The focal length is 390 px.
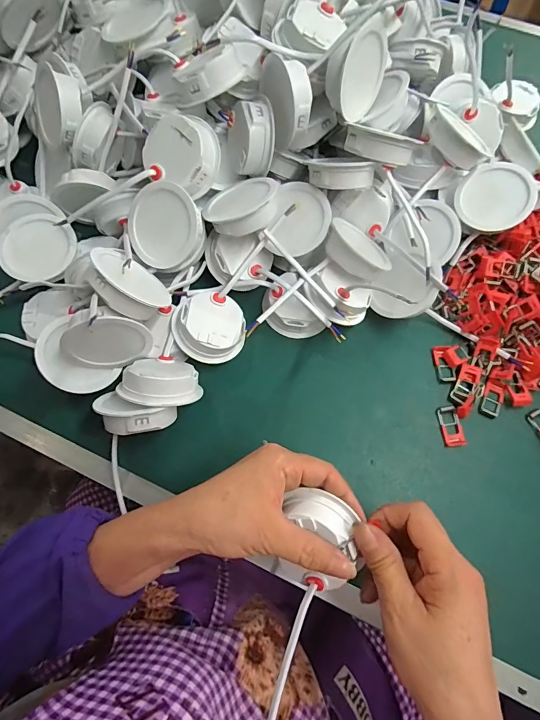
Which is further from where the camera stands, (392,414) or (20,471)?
(20,471)

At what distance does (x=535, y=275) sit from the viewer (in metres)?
0.391

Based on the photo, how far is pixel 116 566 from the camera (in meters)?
0.258

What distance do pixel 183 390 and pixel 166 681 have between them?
0.640ft

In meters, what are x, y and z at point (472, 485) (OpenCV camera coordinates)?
(0.183, 0.113, 0.354)

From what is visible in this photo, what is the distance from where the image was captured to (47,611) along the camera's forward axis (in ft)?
0.814

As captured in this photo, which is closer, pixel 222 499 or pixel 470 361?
pixel 222 499

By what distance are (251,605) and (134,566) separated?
17.7 cm

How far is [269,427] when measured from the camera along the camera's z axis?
1.214 feet

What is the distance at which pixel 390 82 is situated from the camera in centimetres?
38.1

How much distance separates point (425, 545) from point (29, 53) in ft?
1.918

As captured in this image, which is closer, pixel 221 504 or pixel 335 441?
pixel 221 504

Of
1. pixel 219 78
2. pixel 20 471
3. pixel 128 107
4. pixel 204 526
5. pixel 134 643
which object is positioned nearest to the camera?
pixel 204 526

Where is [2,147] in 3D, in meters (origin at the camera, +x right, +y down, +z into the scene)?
(-0.281, -0.224, 0.413)

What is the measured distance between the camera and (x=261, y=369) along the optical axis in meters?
0.390

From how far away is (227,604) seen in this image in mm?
389

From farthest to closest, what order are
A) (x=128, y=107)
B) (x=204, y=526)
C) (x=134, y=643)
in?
(x=128, y=107), (x=134, y=643), (x=204, y=526)

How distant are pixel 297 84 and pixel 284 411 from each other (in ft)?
0.921

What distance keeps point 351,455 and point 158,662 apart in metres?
0.214

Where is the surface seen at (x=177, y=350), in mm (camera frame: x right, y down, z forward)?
(-89, -9, 379)

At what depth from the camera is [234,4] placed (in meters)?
0.364

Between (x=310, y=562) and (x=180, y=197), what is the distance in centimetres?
29.7

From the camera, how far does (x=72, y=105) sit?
36.0cm
